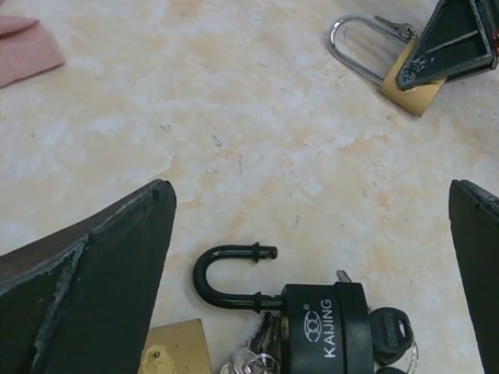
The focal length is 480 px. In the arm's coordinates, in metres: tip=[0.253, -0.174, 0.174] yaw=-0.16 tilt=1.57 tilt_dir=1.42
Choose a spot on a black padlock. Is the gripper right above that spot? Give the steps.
Black padlock: at (327, 336)
Going straight down, the gripper lands at: (233, 340)
Error right in the picture ≈ 0.048 m
Error up in the picture ≈ 0.000 m
Picture right, in the arm's axes = (cos(yaw), sin(yaw)) = (cos(-0.16), sin(-0.16)) = (0.987, -0.159)
Picture up, in the arm's axes = (-sin(yaw), cos(yaw)) = (0.159, 0.987)
Move = error right × picture right + error up × picture up = 0.048 × (0.987, -0.159) + 0.000 × (0.159, 0.987) = (0.047, -0.008) m
Target = tip + move = (0.253, -0.174) + (0.047, -0.008) = (0.300, -0.182) m
Length of the move = √(0.047² + (-0.008)²) = 0.048 m
Lined up (within 0.02 m)? 0.048 ≥ 0.02, so no
